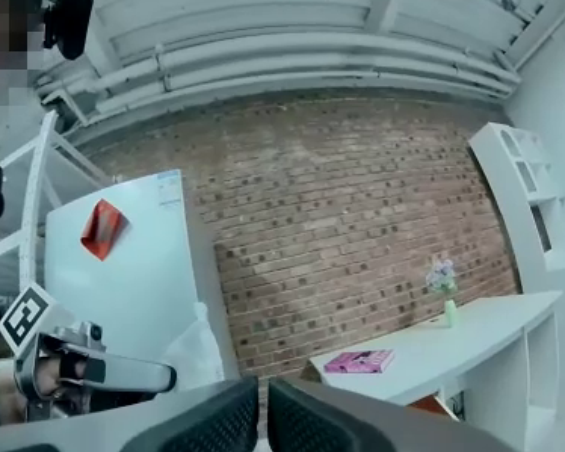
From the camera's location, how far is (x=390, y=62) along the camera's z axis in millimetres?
1644

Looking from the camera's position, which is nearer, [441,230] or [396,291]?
[396,291]

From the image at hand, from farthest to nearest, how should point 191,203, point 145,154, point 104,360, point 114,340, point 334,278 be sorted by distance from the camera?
point 145,154 > point 334,278 > point 191,203 > point 114,340 > point 104,360

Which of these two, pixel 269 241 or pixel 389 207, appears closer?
pixel 269 241

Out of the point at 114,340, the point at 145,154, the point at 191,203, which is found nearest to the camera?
the point at 114,340

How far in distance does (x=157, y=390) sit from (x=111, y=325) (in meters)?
0.529

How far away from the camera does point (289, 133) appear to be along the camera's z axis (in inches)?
62.94

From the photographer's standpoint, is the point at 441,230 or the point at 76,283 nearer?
the point at 76,283

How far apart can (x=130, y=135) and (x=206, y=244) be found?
1.268 meters

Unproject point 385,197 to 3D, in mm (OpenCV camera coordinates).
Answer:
(700, -204, 1506)

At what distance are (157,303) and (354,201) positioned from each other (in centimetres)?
127.4

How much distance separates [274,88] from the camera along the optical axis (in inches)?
69.40

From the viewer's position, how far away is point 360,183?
1.516 m

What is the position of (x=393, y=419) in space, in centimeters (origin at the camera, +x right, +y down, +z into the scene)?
(4.2, 6.7, 6.1)

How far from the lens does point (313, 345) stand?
3.782 ft

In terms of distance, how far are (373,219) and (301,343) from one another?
0.886 metres

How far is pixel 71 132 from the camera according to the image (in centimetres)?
133.9

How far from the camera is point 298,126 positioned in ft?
5.351

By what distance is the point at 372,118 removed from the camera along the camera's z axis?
174.8cm

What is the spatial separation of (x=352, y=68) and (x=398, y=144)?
2.411 ft

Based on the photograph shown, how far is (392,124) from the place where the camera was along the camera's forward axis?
1.755 m

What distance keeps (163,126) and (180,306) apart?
5.024 feet

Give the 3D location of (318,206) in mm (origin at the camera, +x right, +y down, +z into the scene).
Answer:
(221, -124, 1426)
